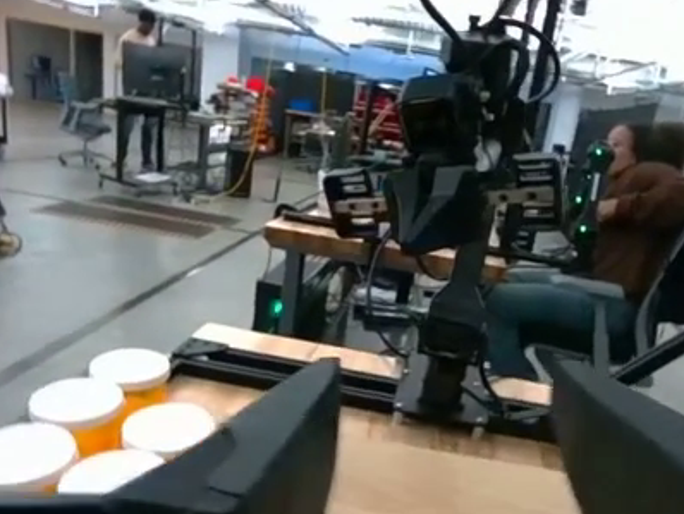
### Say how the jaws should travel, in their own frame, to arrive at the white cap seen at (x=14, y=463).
Left: 0.185m, down: 0.101m, forward: 0.107m.

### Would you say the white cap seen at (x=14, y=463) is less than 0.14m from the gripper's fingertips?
Nope.

